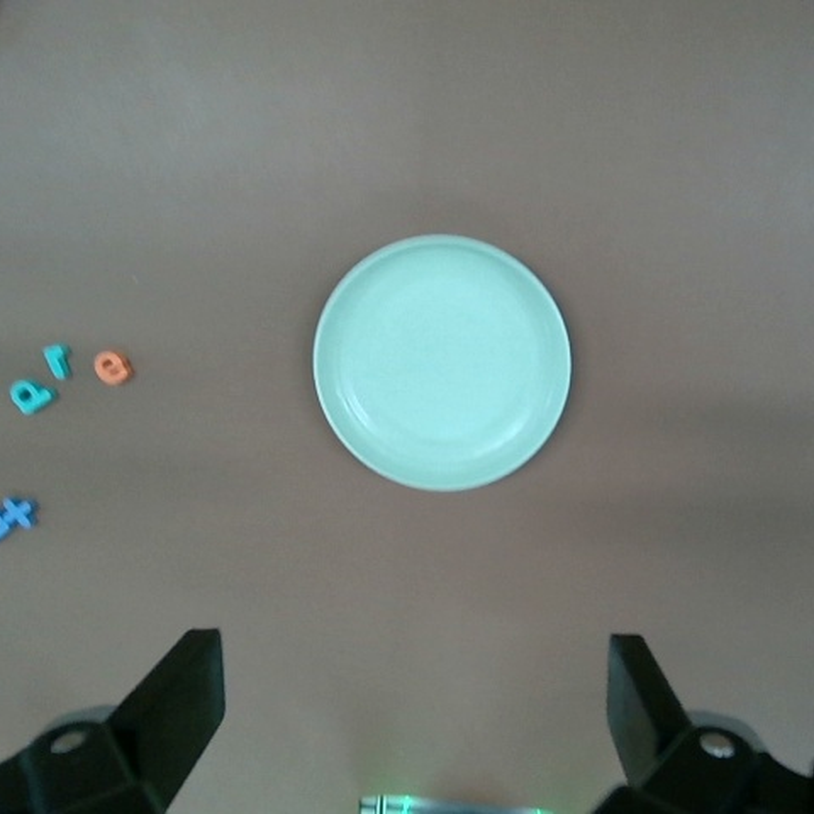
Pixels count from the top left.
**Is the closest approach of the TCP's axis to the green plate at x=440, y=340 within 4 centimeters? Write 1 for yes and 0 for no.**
0

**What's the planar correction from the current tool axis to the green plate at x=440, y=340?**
0.6 centimeters left / 7.3 centimeters up

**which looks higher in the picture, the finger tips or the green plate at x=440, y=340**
the green plate at x=440, y=340

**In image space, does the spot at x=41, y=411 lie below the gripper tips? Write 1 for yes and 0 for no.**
0

